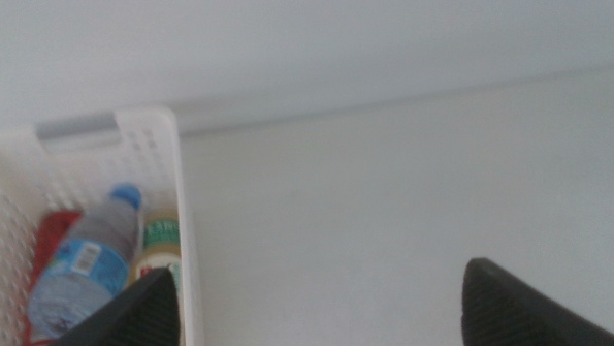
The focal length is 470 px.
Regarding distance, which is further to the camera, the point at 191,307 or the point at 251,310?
the point at 251,310

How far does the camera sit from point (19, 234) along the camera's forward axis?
1.506 feet

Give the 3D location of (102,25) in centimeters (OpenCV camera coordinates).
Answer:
(-20.2, -14.6, 46.5)

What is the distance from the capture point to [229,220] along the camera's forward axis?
551 millimetres

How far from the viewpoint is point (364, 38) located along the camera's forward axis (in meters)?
0.555

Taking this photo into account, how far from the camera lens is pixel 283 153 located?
24.20 inches

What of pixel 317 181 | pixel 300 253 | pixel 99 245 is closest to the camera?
pixel 99 245

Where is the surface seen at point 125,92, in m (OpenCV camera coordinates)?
(-0.208, -0.092, 0.539)

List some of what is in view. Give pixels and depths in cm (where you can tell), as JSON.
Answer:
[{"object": "dustbin", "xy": [165, 127], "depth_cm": 45.3}, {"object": "yellow-liquid bottle", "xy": [161, 251], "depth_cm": 43.5}, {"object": "red can", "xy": [56, 240]}, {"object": "clear water bottle", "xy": [83, 271]}]

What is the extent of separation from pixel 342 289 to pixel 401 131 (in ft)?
0.809

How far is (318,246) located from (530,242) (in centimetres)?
23.7

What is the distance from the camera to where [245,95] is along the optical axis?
0.585 meters

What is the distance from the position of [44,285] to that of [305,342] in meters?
0.239

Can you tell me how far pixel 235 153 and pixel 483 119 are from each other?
339mm

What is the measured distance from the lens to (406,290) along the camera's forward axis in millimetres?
494

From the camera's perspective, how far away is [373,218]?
1.810ft

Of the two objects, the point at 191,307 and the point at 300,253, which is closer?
the point at 191,307

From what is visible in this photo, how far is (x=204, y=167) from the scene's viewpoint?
1.964ft
